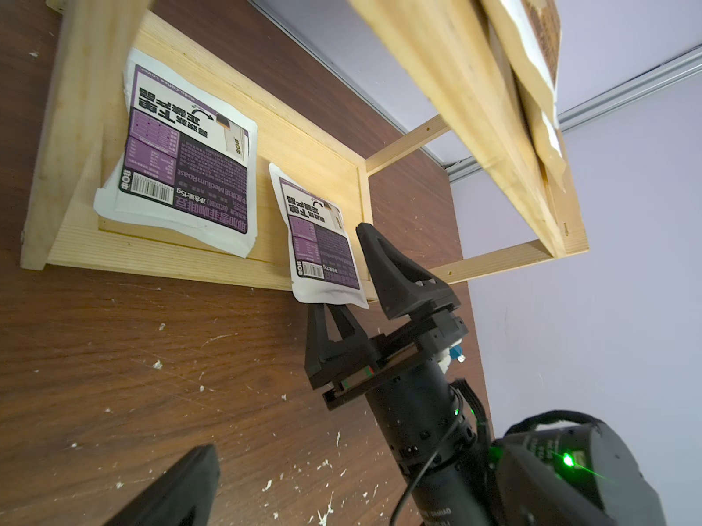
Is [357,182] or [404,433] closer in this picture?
[404,433]

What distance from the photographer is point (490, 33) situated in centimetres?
13.4

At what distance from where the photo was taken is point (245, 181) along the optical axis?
23.5cm

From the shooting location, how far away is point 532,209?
144mm

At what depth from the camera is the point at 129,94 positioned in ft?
0.632

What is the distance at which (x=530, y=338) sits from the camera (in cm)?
64.2

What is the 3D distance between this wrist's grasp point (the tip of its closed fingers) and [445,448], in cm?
9.9

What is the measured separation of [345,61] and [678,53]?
0.578 metres

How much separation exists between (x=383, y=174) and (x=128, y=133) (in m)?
0.358

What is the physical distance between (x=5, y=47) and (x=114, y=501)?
25.2 cm

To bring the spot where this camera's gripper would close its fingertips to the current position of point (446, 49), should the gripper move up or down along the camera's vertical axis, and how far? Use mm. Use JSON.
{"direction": "up", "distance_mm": 100}

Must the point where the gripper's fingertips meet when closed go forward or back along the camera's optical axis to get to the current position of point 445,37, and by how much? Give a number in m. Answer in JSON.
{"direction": "back", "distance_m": 0.024}

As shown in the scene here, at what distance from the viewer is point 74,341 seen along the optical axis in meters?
0.167

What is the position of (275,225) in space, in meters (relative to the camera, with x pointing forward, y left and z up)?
(0.266, 0.067, 0.030)

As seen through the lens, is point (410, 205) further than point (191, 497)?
Yes

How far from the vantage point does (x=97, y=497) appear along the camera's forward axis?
6.18 inches

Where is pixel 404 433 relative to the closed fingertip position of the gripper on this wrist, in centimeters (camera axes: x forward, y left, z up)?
(7.7, -3.1, -3.9)

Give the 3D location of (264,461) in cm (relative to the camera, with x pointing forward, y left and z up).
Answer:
(23.2, 7.0, -15.1)

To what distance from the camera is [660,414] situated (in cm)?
51.1

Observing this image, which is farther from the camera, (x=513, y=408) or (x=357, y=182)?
(x=513, y=408)

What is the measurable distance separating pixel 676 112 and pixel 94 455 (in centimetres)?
90.0

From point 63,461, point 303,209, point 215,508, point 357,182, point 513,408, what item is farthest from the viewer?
point 513,408

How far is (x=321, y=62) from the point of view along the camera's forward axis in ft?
1.383

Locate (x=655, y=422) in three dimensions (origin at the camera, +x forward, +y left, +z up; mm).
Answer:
(513, -550, -269)

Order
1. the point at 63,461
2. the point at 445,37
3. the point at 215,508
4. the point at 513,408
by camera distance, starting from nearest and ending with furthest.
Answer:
the point at 445,37 → the point at 63,461 → the point at 215,508 → the point at 513,408

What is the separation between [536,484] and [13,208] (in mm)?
261

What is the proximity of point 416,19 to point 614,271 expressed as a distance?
72.1 cm
